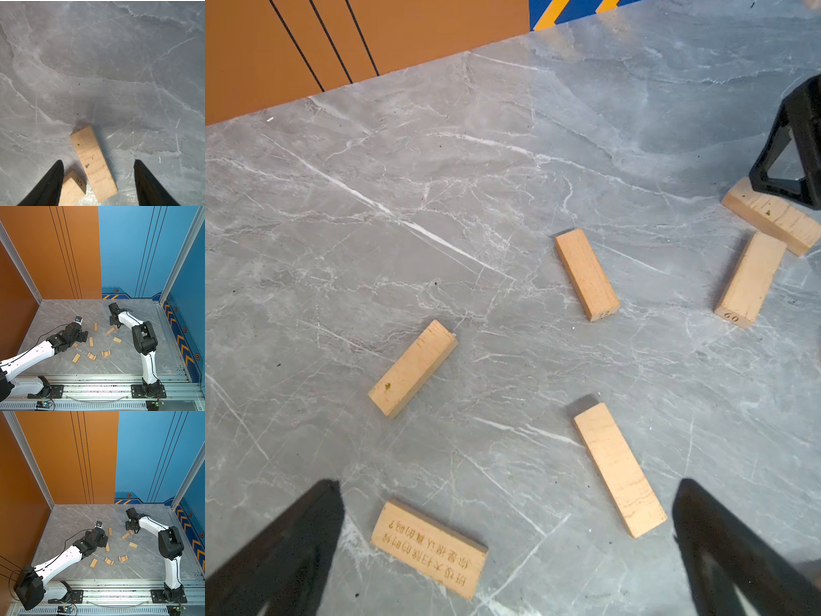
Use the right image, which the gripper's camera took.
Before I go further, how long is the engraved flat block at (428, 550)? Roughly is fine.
8 centimetres
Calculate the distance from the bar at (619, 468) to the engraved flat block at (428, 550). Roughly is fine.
13 centimetres
